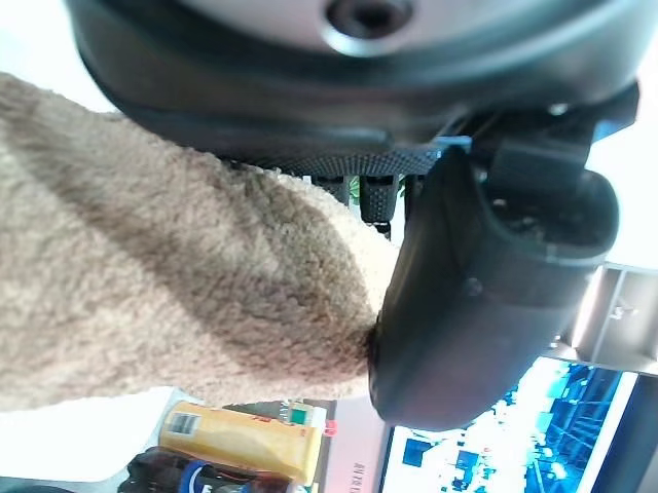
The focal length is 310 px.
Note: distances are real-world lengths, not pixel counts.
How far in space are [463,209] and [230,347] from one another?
6.7 cm

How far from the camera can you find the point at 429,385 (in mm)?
83

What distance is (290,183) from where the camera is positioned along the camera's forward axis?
88 millimetres

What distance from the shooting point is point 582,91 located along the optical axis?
5.2 centimetres

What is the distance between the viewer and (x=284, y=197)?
3.44 inches

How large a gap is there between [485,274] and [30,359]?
0.089 meters

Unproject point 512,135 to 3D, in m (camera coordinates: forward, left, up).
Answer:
(0.056, -0.030, 0.022)

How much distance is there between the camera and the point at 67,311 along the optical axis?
62mm

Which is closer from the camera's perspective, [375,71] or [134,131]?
[375,71]

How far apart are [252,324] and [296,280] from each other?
16 millimetres

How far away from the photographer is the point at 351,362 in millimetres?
91

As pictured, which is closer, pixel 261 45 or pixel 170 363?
pixel 261 45

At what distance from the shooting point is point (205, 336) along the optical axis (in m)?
0.081

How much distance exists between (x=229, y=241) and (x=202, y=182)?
0.016m

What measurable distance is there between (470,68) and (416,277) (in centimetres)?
4.2

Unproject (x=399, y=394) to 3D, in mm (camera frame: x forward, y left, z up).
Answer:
(86, -16, -37)

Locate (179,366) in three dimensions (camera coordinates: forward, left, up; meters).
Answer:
(0.083, 0.043, -0.028)

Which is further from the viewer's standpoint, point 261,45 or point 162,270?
point 162,270

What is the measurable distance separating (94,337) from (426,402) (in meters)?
0.081

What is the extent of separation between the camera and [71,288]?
0.064 meters

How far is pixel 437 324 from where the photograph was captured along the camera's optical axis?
0.072 m
